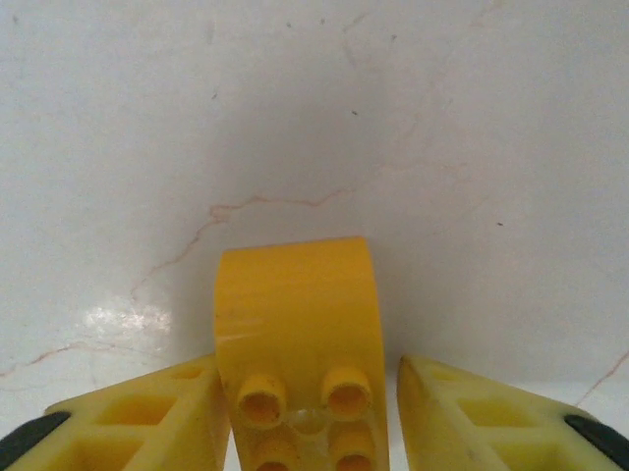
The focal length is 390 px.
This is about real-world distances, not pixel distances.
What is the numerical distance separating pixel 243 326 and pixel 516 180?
0.06 metres

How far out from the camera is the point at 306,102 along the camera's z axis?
0.253 feet

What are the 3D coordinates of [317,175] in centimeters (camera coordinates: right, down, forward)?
(0.1, -1.3, 8.1)

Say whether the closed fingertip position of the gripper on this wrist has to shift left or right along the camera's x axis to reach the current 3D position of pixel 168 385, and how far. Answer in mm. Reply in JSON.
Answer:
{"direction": "left", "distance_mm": 29}

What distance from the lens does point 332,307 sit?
7.2 cm

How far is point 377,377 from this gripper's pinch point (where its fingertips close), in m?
0.02

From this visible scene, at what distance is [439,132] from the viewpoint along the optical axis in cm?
7.9

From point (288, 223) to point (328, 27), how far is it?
0.04 metres

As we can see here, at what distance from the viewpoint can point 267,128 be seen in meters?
0.08

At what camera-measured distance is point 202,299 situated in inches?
3.54

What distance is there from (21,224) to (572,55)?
12.0 centimetres

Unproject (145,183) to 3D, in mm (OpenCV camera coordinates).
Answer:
(-35, -11, 82)

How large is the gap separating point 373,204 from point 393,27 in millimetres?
35

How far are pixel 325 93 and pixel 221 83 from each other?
2.1 cm

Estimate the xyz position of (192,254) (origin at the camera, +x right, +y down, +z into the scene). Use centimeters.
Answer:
(-2.7, 0.4, 8.7)

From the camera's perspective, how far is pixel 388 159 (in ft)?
0.26

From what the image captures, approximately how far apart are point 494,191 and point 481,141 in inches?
0.45

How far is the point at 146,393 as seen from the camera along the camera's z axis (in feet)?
0.23

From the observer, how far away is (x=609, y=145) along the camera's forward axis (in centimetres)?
8.0

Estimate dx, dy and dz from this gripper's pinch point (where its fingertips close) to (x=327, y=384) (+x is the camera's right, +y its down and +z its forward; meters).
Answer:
(0.001, -0.006, -0.022)

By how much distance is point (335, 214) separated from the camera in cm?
8.4

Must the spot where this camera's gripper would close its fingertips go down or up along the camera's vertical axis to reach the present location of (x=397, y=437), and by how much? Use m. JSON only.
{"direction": "down", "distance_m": 0.021}
